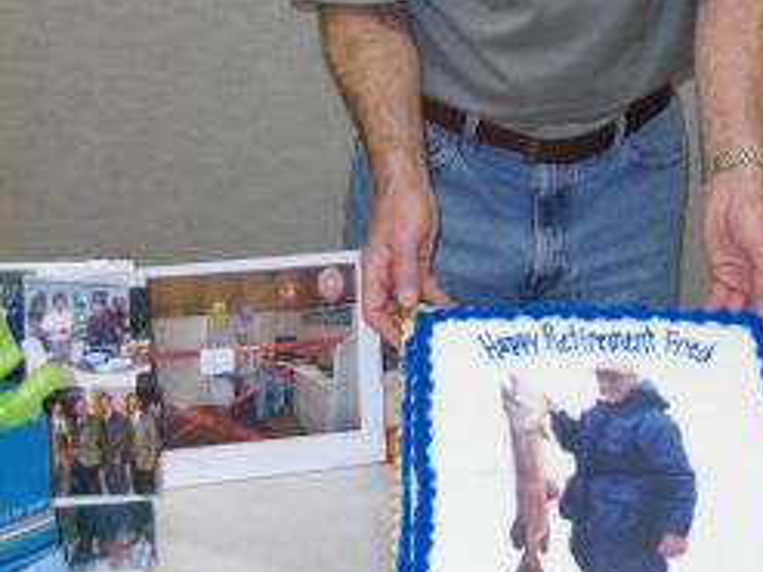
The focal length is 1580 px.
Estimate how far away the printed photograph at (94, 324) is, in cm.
102.3
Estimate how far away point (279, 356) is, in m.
1.084
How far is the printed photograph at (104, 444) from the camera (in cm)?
99.7
